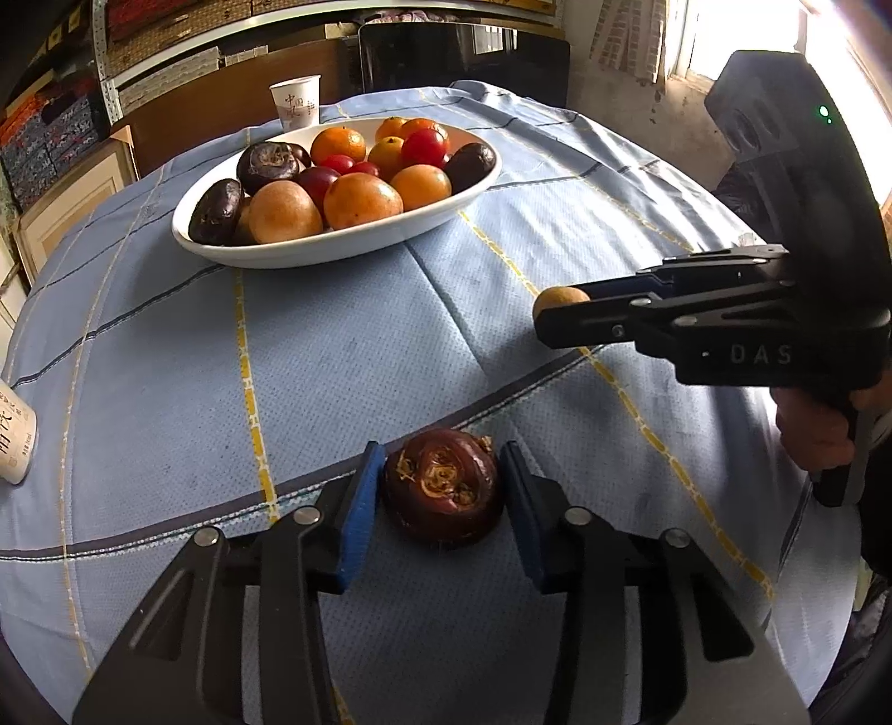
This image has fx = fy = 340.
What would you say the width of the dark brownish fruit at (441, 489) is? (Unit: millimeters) 38 millimeters
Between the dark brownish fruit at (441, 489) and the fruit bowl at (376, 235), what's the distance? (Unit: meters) 0.122 meters
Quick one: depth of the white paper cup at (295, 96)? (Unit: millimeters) 321 millimeters
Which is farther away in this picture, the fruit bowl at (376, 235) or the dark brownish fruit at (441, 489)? the fruit bowl
